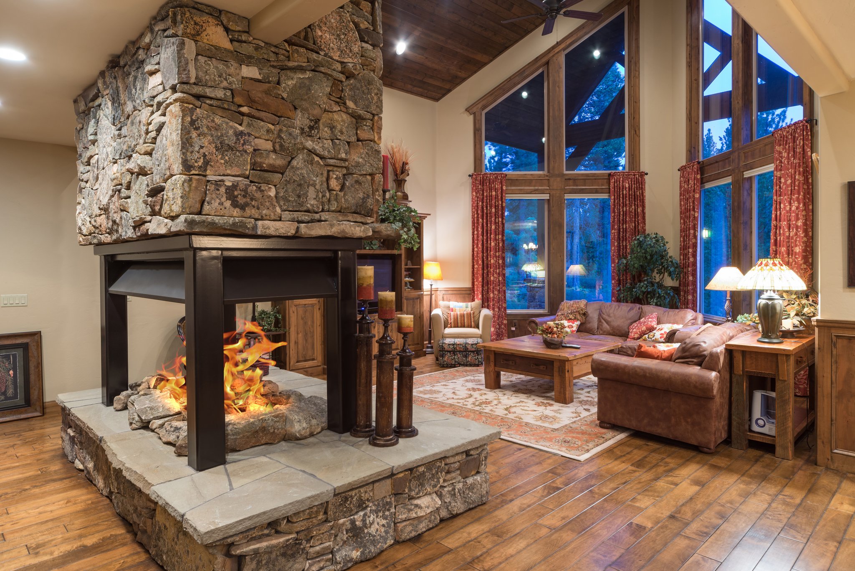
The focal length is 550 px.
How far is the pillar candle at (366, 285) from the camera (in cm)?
309.5
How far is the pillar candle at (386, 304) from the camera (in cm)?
294.3
